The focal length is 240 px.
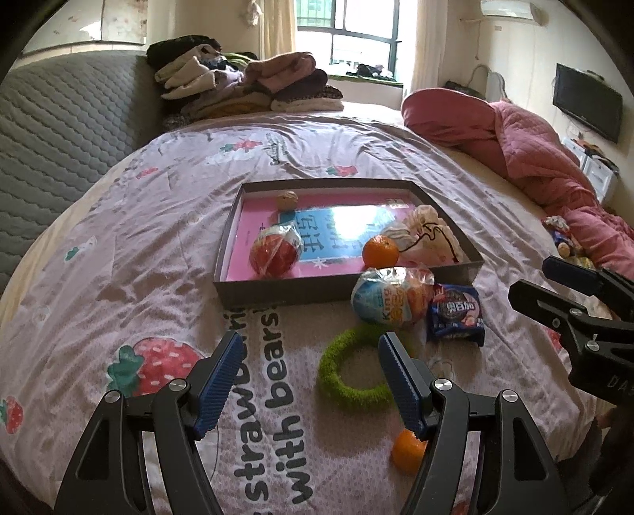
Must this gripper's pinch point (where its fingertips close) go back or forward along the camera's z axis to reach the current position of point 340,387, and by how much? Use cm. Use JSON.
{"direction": "forward", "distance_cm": 3.3}

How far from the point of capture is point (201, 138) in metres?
0.654

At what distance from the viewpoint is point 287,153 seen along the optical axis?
0.535 metres

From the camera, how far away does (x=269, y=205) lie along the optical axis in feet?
1.224

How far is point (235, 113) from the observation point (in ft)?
3.371

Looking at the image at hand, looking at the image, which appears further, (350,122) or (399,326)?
(350,122)

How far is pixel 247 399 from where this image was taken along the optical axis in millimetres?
168

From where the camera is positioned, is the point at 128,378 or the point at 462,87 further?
the point at 462,87

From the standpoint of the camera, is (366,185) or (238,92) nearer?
(366,185)

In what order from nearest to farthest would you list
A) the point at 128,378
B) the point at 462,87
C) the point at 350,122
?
the point at 128,378 → the point at 350,122 → the point at 462,87

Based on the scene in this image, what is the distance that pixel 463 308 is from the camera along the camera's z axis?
0.673ft

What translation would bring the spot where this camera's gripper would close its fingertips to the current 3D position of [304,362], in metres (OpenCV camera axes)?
(-0.007, 0.041, 0.063)

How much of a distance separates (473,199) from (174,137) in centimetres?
96.5

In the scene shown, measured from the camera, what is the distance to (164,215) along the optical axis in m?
0.349

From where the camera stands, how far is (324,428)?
15.7 centimetres

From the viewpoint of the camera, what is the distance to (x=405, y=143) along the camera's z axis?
2.160 feet

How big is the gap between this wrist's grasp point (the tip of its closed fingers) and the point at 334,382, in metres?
0.060

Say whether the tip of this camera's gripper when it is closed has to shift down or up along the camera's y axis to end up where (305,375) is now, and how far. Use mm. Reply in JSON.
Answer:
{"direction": "down", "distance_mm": 49}

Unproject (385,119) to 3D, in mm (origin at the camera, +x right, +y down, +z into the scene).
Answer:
(342, -720, 956)

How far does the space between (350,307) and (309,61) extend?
4.189 ft

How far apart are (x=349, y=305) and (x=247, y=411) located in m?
0.138

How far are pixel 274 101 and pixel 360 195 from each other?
1025 millimetres

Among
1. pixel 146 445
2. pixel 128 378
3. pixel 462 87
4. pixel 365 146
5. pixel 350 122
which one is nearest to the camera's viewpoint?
pixel 146 445

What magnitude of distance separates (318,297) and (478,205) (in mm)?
411

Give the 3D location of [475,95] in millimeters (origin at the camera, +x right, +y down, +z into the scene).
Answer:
(2057, -2235, 1973)

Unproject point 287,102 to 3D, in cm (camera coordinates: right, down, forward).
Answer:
(-13.3, -86.0, 102.4)

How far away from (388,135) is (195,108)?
1.004 metres
